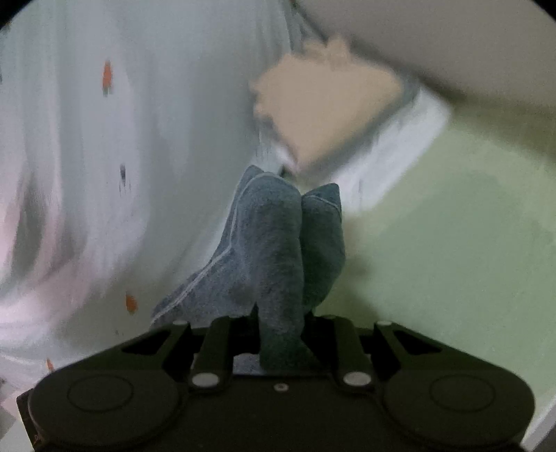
What's the length of the vector from point (229, 175) to the green checked bed sheet located at (451, 261)? Report lengths in cm.
=> ~44.4 centimeters
what is distance of point (205, 192) to the camera
Report lengths in cm.
=> ~50.8 centimeters
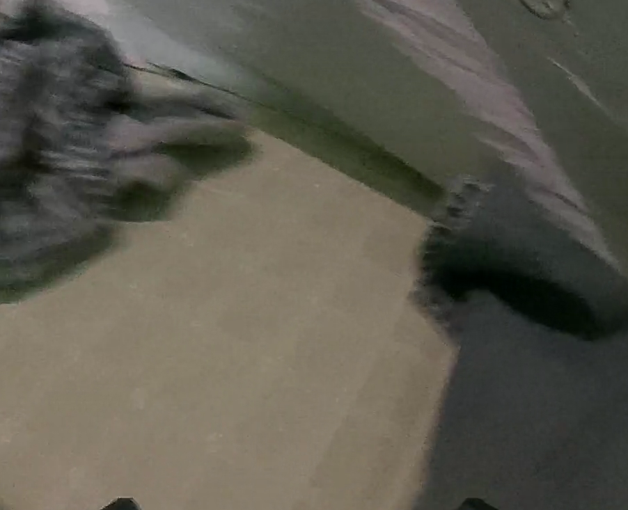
What's the length of the vector from the bare mat located at (230, 364) to point (260, 232)? Report lengths in cm.
=> ~9.3 centimeters
what is distance of the bare mat located at (230, 364) to the camera
Report lengths in cm.
=> ~22.9 centimeters
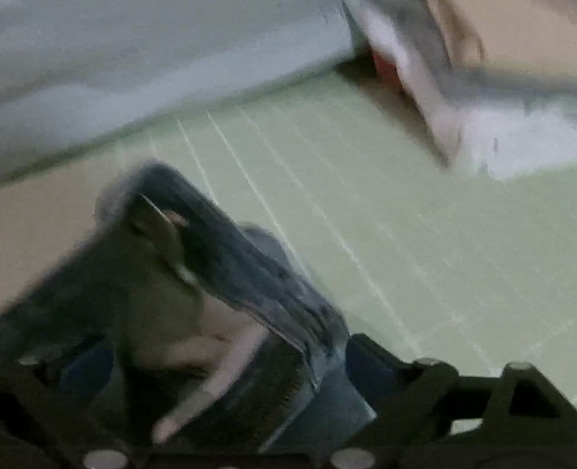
What's the length of the vector from point (566, 313) to point (469, 146)? Report lengths in cm.
=> ~17.3 centimeters
what is distance of point (259, 27) to the camera
Report lengths in cm.
=> ~46.5 centimeters
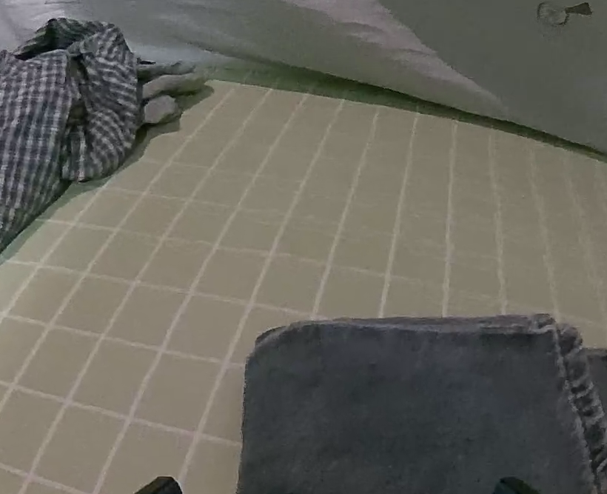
What's the length of the vector from point (376, 266) to the green grid mat located at (189, 276)? Report lengths in cm.
=> ~12.0 centimeters
what is distance of point (499, 297) to the camera
Report lengths in cm.
=> ~34.2 centimeters
